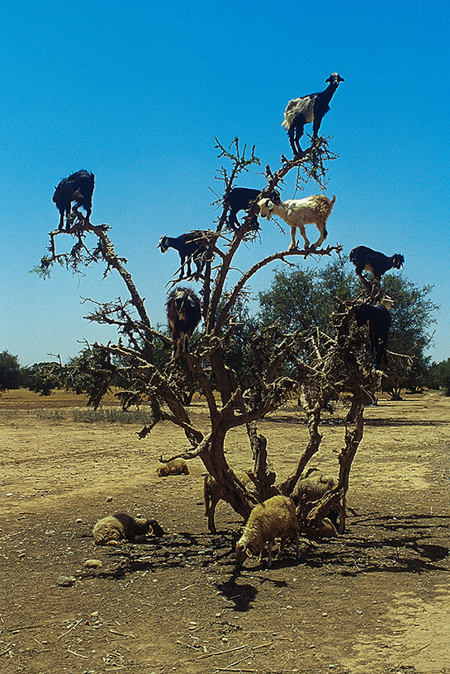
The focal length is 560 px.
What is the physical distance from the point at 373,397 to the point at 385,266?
1987 mm

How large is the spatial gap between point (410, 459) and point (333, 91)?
1177 centimetres

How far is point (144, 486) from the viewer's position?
12.4 m

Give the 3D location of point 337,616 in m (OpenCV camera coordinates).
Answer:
(1.11, 2.77, 5.53)

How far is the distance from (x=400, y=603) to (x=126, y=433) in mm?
15719

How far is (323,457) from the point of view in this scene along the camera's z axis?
1634 cm

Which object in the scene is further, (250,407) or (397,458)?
(397,458)

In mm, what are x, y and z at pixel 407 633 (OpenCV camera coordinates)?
(1677, 2724, 5126)

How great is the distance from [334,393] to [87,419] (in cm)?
1786

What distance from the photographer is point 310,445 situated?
872 cm

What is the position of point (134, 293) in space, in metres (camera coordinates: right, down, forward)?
(-1.36, -0.66, 8.33)

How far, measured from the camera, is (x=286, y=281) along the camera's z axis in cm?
2738

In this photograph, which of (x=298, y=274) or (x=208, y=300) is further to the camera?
(x=298, y=274)

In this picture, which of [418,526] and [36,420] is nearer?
[418,526]

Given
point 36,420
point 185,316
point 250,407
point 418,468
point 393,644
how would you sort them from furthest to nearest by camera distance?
1. point 36,420
2. point 418,468
3. point 250,407
4. point 185,316
5. point 393,644

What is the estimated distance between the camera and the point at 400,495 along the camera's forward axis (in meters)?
11.4

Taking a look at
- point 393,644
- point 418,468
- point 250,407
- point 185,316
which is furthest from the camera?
point 418,468

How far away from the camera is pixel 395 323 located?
2756 cm

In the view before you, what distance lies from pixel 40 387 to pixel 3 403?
30.8ft

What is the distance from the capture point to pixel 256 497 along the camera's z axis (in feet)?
28.4

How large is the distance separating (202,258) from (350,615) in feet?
16.7

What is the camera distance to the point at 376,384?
7.97 m

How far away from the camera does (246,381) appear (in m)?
26.9
